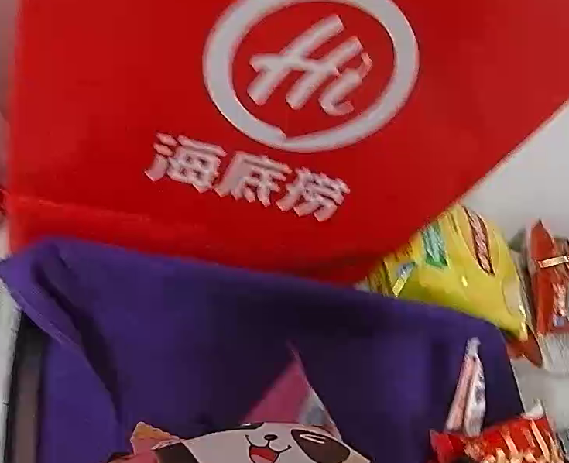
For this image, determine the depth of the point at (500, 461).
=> roughly 190 millimetres
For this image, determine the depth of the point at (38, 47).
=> roughly 150 millimetres
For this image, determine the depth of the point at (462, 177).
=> roughly 239 millimetres
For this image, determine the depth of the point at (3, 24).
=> roughly 236 millimetres
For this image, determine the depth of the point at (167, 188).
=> roughly 222 millimetres
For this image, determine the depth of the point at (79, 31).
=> roughly 150 millimetres
